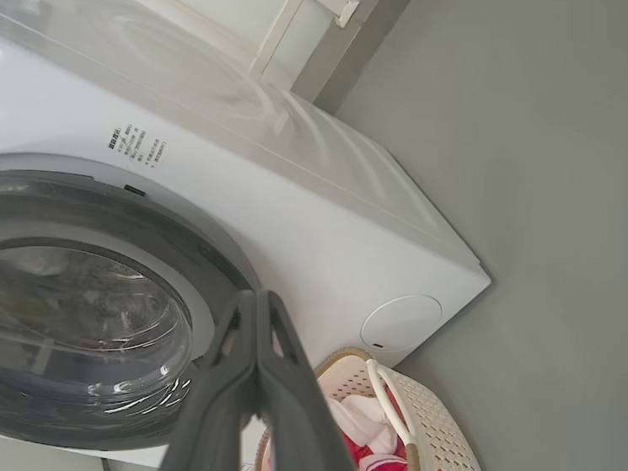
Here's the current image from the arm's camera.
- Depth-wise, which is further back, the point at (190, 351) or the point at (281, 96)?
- The point at (281, 96)
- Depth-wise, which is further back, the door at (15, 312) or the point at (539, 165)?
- The point at (539, 165)
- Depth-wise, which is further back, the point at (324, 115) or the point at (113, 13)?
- The point at (324, 115)
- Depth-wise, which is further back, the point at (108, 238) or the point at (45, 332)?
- The point at (45, 332)
